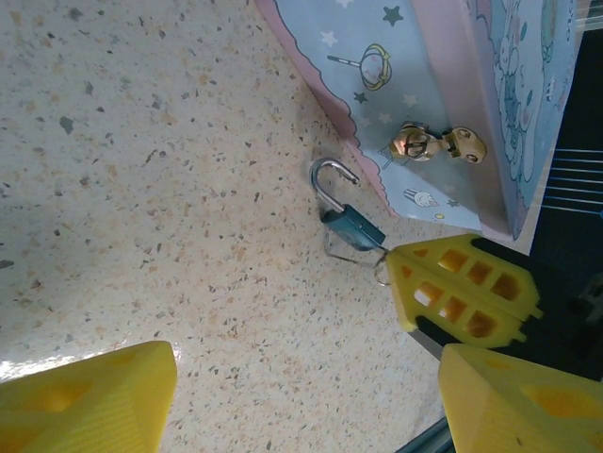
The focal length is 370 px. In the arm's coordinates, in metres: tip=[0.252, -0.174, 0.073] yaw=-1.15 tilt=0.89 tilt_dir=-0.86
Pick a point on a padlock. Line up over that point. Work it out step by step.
Padlock: pixel (357, 226)
Going straight down, the gripper lands at: (175, 292)
Error right in the image ≈ 0.077 m
Error up in the image ≈ 0.014 m
Image right, in the arm's axes = (cos(yaw), sin(yaw)) = (cos(-1.15), sin(-1.15)) = (0.408, -0.913)
Image up, in the arm's axes = (-sin(yaw), cos(yaw)) = (0.913, 0.408)
Move = error right × image right + error up × image up = 0.077 × (0.408, -0.913) + 0.014 × (0.913, 0.408) = (0.044, -0.065) m
Goal = tip + move = (0.252, -0.174) + (0.044, -0.065) = (0.296, -0.239) m
Distance to move = √(0.044² + (-0.065)²) = 0.078 m
Lined up to begin with (within 0.02 m)? 0.078 ≥ 0.02, so no
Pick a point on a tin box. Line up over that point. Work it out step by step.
Tin box: pixel (414, 57)
Going straight down, the gripper lands at: (175, 292)
Error right in the image ≈ 0.062 m
Error up in the image ≈ 0.081 m
Image right, in the arm's axes = (cos(yaw), sin(yaw)) = (cos(-1.15), sin(-1.15)) = (0.408, -0.913)
Image up, in the arm's axes = (-sin(yaw), cos(yaw)) = (0.913, 0.408)
Move = error right × image right + error up × image up = 0.062 × (0.408, -0.913) + 0.081 × (0.913, 0.408) = (0.099, -0.024) m
Goal = tip + move = (0.252, -0.174) + (0.099, -0.024) = (0.351, -0.198) m
Distance to move = √(0.099² + (-0.024)²) = 0.102 m
Lined up to begin with (within 0.02 m)? 0.102 ≥ 0.02, so no
